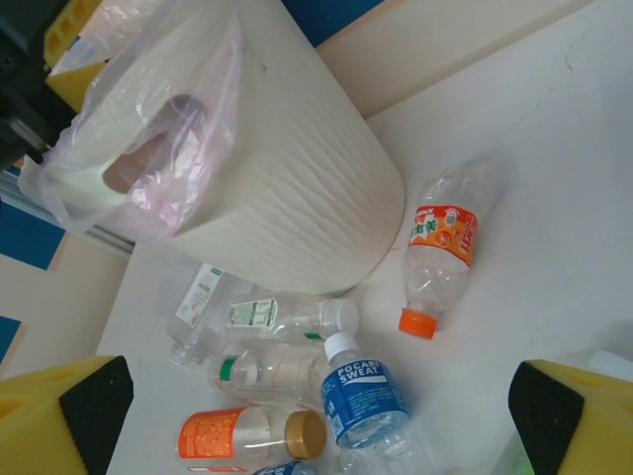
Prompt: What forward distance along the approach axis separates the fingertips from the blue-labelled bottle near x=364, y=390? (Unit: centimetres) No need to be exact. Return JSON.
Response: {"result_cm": 15}

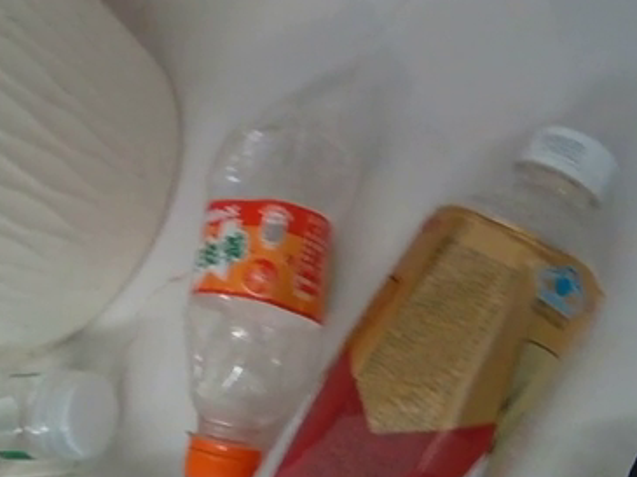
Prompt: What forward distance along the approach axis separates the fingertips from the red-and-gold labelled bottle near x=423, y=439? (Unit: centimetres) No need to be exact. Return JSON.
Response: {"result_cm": 9}

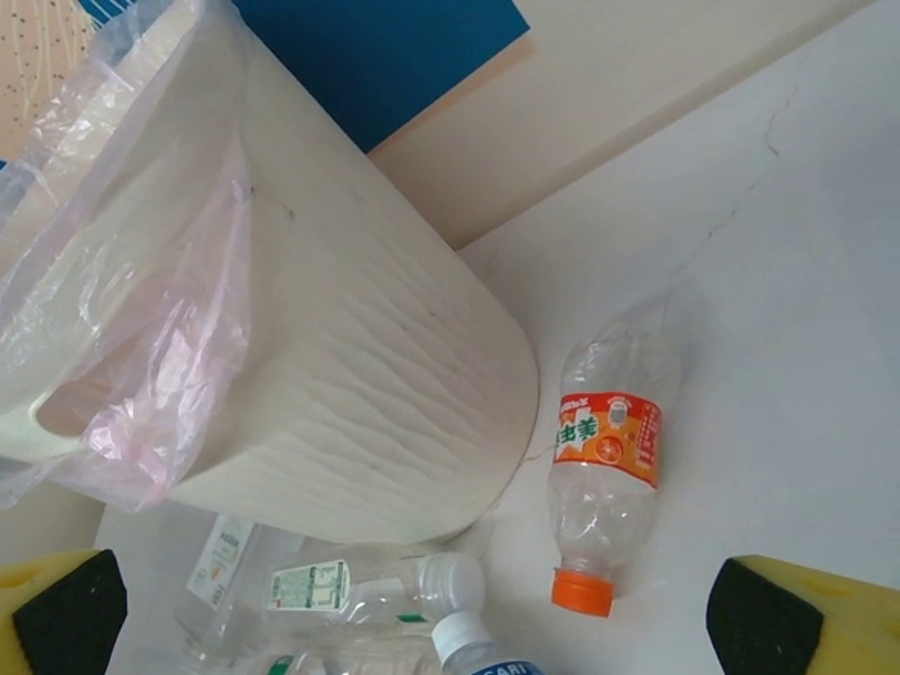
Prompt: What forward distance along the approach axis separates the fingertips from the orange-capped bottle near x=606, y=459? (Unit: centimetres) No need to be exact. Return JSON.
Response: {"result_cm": 18}

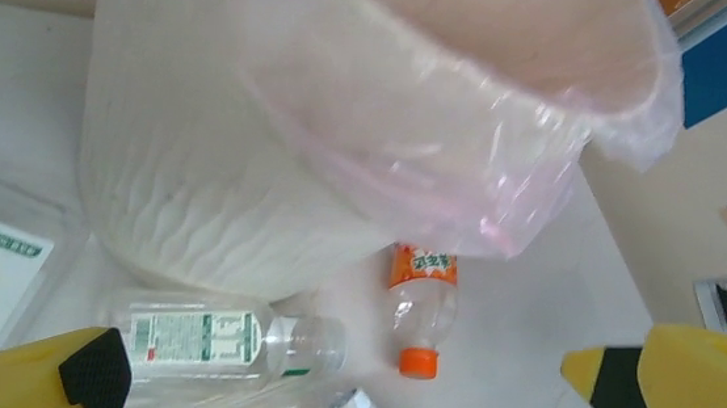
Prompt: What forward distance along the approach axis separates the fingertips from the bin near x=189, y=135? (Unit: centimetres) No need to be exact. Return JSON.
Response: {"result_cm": 12}

